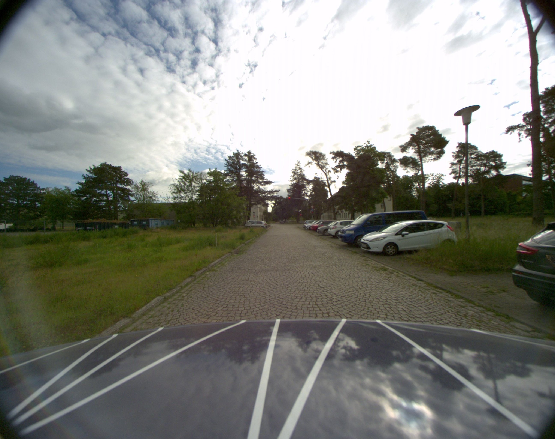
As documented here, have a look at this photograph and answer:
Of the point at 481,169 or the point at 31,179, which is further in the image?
the point at 31,179

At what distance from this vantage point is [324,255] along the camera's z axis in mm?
8757

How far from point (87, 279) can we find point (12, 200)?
87.4 m

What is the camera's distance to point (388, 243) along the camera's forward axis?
8206 millimetres

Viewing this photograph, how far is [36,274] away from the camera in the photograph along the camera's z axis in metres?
6.44

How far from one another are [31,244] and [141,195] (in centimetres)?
4996

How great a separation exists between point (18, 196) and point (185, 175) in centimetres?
6302

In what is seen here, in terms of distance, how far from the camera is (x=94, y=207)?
48103mm

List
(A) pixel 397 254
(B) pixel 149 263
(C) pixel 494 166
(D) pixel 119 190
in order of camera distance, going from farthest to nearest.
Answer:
(D) pixel 119 190
(C) pixel 494 166
(A) pixel 397 254
(B) pixel 149 263

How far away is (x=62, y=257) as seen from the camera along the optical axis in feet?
22.8

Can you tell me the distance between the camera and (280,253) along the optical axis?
30.6ft

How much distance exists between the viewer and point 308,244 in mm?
12228

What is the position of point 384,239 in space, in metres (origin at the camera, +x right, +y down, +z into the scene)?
(4.52, 0.74, 8.35)

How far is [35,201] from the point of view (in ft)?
187

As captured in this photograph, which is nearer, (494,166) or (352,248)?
(352,248)

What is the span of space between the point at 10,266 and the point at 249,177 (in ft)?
158

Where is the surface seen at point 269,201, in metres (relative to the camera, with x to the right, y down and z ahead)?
(-2.74, -5.73, 56.36)

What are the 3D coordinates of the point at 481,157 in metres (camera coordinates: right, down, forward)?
(49.41, -15.65, 47.46)

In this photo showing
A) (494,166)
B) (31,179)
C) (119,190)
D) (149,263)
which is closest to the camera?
(149,263)

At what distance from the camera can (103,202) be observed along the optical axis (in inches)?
2026

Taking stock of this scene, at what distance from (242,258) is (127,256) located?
484 cm

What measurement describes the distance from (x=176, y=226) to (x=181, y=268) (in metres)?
25.1

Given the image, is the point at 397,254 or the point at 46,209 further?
the point at 46,209
